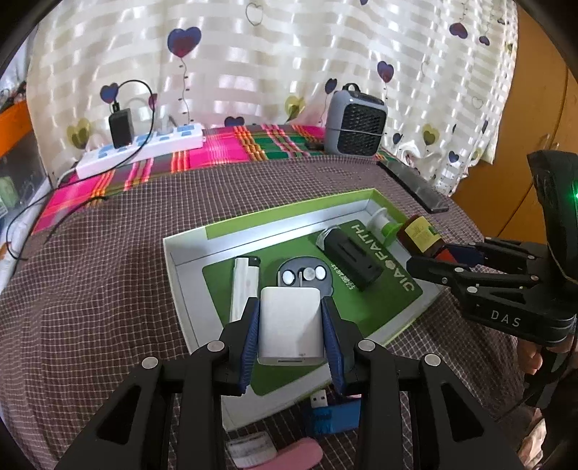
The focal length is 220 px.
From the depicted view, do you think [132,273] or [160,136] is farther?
[160,136]

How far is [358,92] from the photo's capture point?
30.4 cm

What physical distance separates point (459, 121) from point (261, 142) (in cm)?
71.6

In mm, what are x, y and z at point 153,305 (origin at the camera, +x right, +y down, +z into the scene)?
(-109, 48, 152)

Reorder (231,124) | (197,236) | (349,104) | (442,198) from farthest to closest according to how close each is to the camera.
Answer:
1. (231,124)
2. (442,198)
3. (349,104)
4. (197,236)

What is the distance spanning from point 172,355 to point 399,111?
72.8 centimetres

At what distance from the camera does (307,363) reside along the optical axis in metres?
0.103

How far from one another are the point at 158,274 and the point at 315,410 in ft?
0.543

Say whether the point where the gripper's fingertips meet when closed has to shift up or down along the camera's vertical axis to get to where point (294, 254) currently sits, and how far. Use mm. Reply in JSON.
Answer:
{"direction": "up", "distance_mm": 27}

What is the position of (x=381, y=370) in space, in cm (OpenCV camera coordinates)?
(3.1, 4.1, 6.1)

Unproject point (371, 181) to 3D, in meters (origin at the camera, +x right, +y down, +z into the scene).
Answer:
(0.138, -0.107, 0.342)

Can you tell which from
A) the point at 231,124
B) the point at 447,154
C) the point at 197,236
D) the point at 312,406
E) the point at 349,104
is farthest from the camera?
the point at 447,154

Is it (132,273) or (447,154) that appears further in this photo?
(447,154)

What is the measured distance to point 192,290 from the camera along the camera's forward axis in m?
0.167

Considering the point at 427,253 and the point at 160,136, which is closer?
the point at 427,253

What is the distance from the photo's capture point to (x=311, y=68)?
0.370m

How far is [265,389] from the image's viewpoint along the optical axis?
12.4 centimetres

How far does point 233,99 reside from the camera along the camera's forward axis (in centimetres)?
38.3

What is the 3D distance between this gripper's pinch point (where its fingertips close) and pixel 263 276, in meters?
0.061

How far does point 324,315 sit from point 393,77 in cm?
64.5

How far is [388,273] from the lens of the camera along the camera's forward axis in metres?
0.210

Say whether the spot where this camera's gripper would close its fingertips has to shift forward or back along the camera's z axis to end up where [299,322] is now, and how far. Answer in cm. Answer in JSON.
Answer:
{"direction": "back", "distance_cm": 2.5}

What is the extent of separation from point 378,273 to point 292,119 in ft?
1.451

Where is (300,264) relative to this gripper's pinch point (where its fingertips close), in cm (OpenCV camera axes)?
(0.9, -2.0, 4.2)

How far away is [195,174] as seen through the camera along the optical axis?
0.272 meters

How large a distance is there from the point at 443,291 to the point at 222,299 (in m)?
0.226

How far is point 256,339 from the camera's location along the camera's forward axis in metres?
0.098
